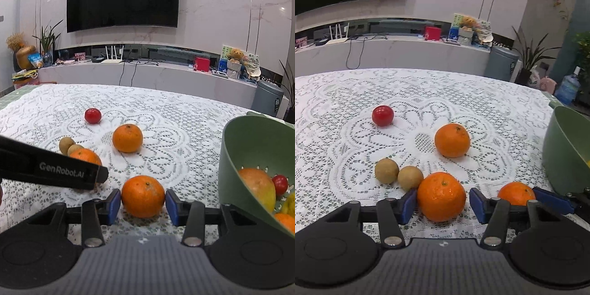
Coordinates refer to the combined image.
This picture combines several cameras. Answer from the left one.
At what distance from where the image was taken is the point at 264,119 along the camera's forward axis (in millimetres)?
195

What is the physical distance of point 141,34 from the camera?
57.19 inches

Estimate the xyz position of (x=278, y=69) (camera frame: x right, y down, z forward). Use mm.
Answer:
(1376, -828, 1249)

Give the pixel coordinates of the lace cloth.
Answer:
[169, 127]

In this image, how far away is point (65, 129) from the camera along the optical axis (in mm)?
298

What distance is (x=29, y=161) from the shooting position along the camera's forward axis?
0.07 meters

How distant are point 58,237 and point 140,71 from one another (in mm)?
1563

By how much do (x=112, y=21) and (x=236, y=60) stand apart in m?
1.27

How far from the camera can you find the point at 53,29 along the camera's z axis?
1.53 m

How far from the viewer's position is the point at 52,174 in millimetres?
86

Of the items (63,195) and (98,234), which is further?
(63,195)

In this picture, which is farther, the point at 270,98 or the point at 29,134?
the point at 270,98

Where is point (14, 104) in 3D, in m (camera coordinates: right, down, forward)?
(-0.440, -0.148, 0.423)

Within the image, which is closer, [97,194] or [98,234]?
[98,234]

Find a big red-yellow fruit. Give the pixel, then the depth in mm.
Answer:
[257,188], 129 mm

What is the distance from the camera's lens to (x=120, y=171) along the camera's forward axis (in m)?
0.22

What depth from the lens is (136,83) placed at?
1518 millimetres

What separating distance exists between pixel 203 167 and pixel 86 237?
0.660ft

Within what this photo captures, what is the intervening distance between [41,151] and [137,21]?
1.72 metres

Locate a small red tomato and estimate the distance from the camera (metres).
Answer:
[280, 185], 0.173 metres
